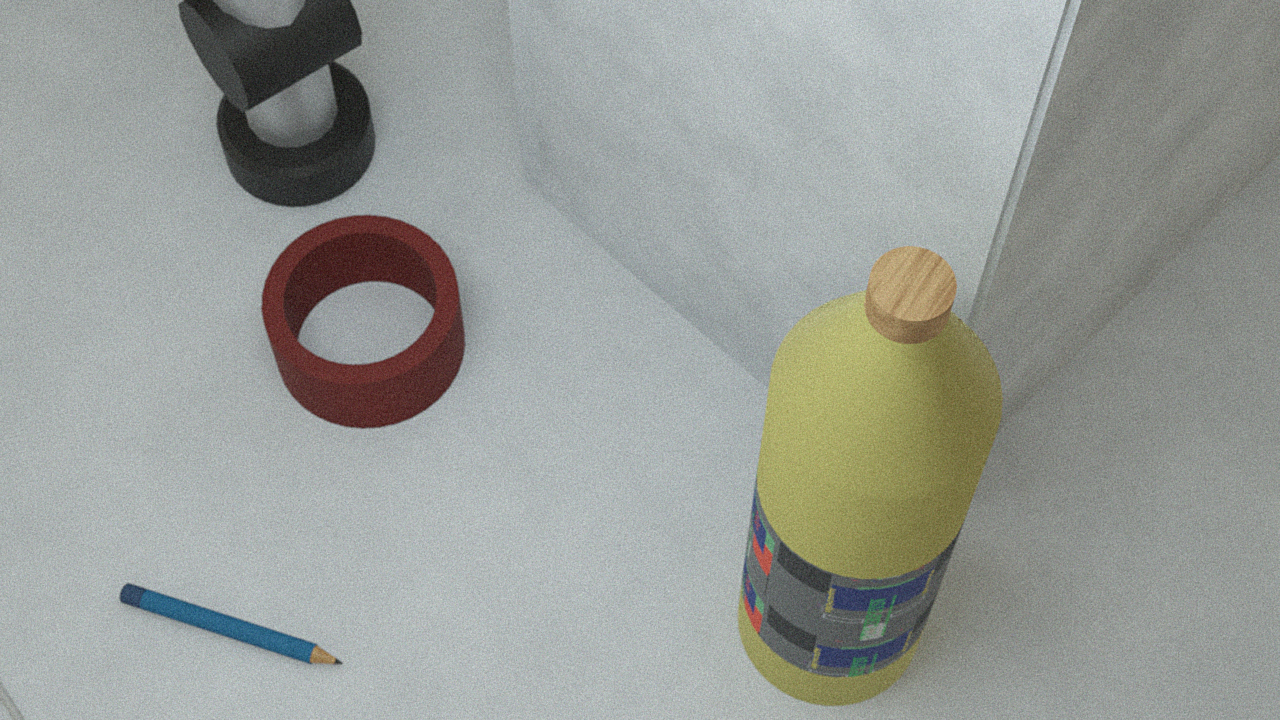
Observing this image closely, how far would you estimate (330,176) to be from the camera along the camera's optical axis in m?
1.033

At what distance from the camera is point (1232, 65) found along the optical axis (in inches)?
33.35

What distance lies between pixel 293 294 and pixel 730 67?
289mm

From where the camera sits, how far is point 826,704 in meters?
0.917

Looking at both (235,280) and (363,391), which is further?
(235,280)

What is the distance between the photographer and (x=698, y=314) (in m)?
1.004

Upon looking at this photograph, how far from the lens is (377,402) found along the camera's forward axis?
96.5 centimetres

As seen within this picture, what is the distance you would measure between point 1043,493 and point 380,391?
0.332 m

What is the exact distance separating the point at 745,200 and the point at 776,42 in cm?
12.1

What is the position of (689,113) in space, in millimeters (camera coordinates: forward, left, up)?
(868, -22, 109)

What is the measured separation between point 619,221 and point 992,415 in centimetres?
32.4

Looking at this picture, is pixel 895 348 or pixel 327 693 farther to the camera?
pixel 327 693

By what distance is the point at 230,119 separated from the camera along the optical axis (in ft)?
3.402

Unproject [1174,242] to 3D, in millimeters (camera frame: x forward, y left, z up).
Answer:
(1013, -277, 61)

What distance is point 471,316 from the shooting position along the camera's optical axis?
102.0cm

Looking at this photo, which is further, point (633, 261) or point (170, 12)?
point (170, 12)

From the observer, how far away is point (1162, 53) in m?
0.745
